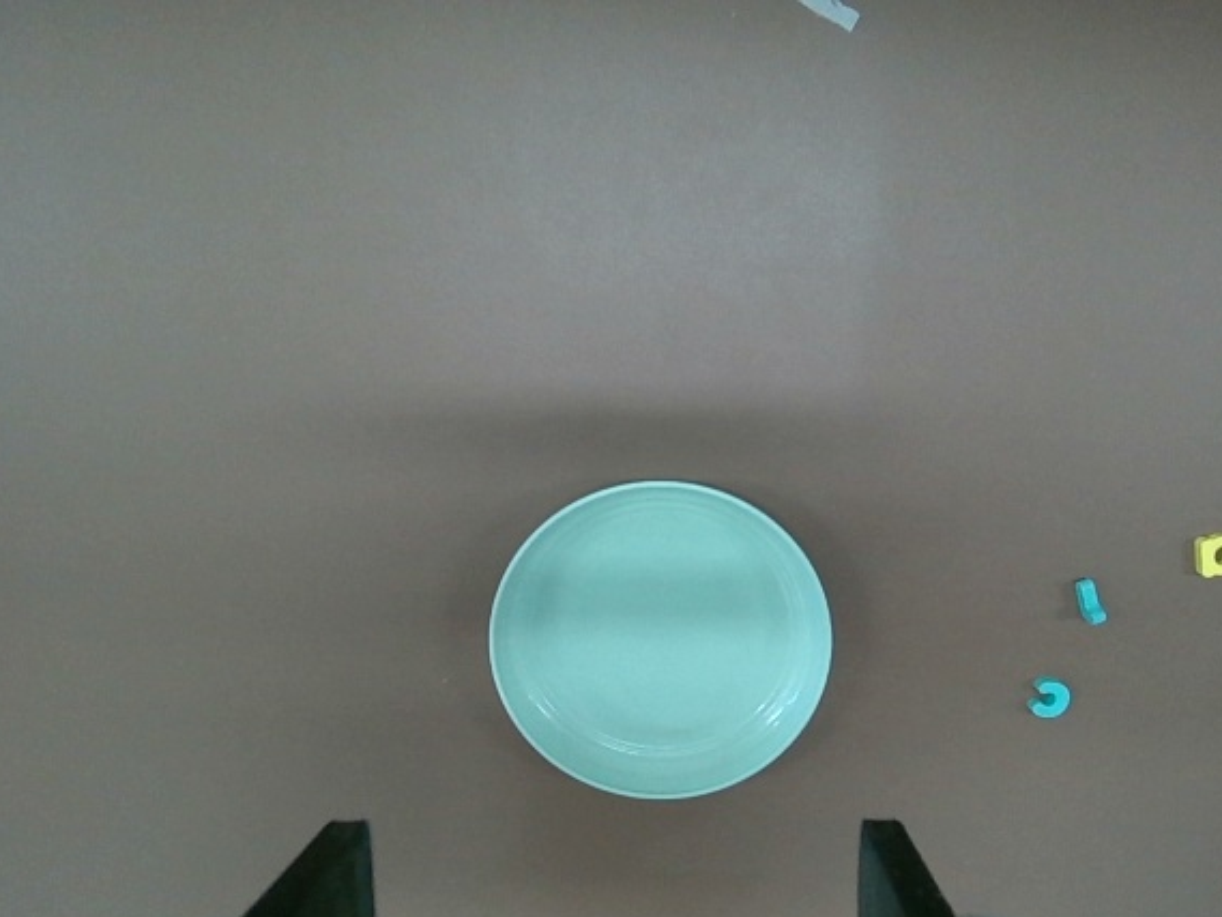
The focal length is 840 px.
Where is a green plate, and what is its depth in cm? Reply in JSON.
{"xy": [660, 634], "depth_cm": 49.7}
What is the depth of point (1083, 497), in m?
0.484
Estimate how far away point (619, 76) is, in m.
0.426
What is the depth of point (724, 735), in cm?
51.0
